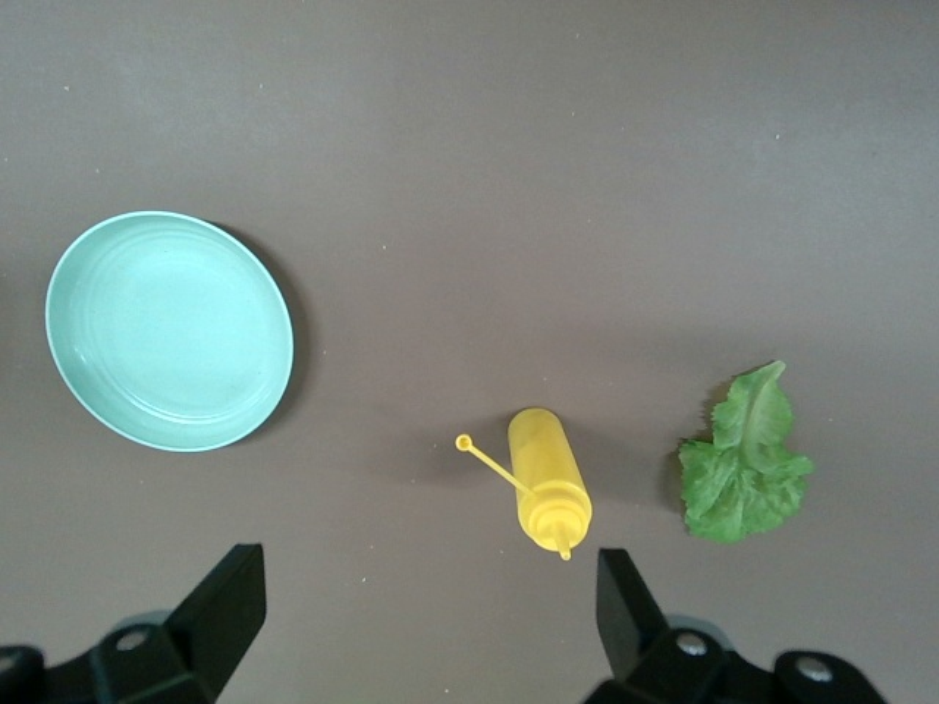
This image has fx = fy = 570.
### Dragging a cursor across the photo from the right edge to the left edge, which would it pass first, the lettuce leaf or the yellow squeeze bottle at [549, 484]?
the lettuce leaf

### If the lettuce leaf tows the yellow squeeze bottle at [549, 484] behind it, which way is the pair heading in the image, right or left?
right

